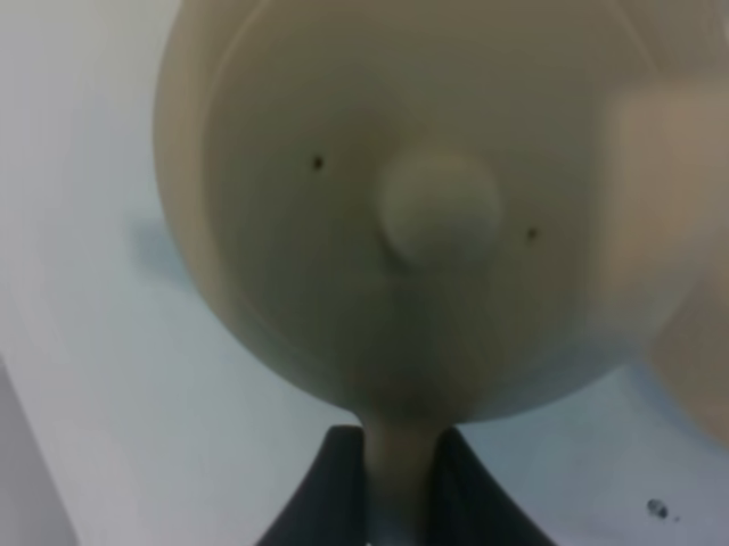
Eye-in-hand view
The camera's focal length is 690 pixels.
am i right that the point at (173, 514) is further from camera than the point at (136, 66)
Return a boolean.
True
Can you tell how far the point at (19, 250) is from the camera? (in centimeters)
30.0
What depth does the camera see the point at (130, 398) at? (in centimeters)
30.2
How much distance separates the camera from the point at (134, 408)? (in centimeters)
30.3
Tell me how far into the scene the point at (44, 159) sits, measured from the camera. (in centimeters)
27.1
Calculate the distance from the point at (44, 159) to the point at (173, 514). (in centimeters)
16.6
